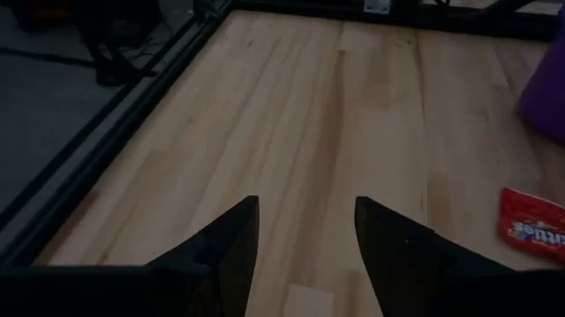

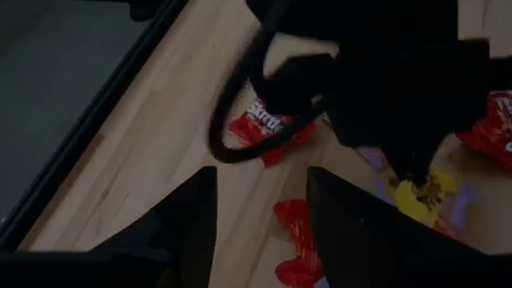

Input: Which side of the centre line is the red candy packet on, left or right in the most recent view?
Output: right
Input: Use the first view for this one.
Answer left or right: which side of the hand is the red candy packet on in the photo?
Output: right
